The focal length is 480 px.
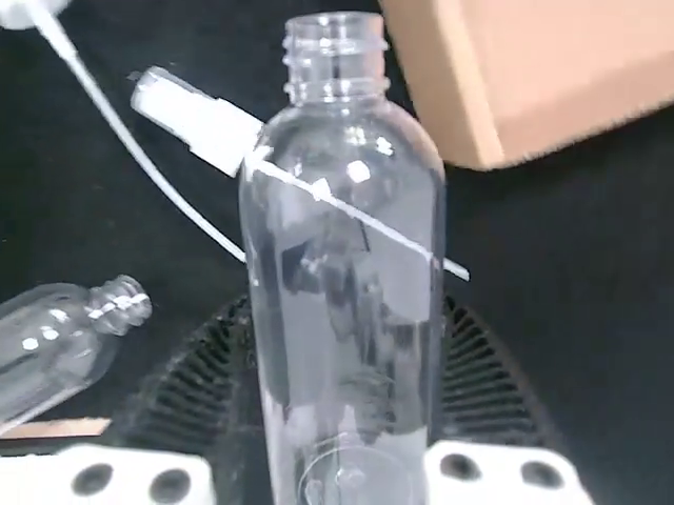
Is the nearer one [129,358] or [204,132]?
[204,132]

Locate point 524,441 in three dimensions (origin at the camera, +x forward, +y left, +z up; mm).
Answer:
(103, -41, -42)

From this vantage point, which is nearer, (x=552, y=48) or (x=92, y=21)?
(x=92, y=21)

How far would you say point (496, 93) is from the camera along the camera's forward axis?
196 mm

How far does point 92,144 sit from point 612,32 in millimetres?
213

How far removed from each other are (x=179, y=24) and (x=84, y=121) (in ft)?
0.164

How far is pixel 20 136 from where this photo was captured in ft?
0.577

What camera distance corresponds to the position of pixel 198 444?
0.353 ft

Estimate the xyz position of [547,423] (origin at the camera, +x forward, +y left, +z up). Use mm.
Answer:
(106, -48, -39)

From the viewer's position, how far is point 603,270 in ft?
0.721

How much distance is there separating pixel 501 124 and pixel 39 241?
0.190 m

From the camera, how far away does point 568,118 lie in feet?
0.576

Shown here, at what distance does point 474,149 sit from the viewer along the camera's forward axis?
5.72 inches

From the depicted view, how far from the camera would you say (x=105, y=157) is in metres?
0.181

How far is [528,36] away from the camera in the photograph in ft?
0.637

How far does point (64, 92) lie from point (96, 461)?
0.448 ft

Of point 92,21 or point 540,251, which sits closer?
point 92,21

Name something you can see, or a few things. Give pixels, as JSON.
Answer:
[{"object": "clear bottle", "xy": [342, 210]}]
